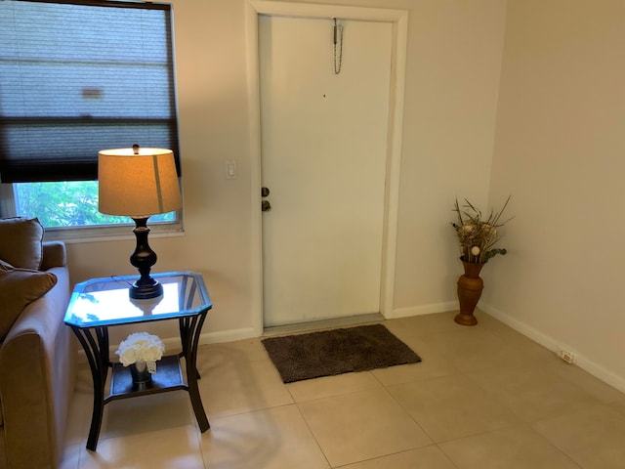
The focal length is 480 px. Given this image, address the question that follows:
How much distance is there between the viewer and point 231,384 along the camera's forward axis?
267cm

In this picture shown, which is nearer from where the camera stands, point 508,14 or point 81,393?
point 81,393

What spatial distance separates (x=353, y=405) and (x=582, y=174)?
73.3 inches

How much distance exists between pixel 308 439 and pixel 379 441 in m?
0.33

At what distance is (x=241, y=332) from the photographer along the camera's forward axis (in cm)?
316

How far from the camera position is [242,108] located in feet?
9.34

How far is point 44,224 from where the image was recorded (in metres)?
2.74

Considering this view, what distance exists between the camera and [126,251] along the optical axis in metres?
2.82

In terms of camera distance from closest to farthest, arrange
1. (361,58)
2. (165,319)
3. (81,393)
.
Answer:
(165,319) < (81,393) < (361,58)

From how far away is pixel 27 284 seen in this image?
2.04 meters

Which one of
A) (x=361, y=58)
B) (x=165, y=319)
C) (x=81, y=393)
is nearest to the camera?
(x=165, y=319)

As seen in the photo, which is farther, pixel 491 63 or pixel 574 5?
pixel 491 63

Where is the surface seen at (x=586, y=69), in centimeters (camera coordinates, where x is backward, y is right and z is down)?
(-275, 156, -93)

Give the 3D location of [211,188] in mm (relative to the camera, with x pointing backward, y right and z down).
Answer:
(-2896, -605, -278)

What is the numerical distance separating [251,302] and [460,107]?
6.37 feet

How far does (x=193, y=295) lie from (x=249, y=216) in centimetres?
77

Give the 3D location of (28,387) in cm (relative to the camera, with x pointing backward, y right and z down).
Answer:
(-180, -106, 57)

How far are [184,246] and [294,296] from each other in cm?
85

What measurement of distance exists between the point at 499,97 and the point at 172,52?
2.21 metres

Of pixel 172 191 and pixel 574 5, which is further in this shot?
pixel 574 5

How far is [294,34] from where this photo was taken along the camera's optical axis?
294 cm

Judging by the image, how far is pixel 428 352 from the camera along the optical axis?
10.0ft

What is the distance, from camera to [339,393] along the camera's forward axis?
8.54ft
